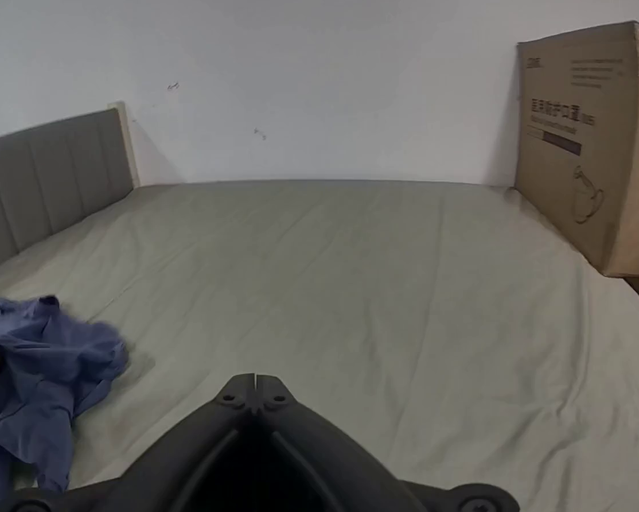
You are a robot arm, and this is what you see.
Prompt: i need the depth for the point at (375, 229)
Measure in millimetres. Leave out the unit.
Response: 722

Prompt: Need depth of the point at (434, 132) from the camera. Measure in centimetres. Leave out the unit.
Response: 101.5

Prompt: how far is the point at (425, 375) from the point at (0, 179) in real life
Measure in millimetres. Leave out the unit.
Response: 1076

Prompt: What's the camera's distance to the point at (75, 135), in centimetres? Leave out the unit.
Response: 84.9

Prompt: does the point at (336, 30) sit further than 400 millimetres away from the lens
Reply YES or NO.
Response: YES

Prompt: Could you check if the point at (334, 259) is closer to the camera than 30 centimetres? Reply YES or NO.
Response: NO

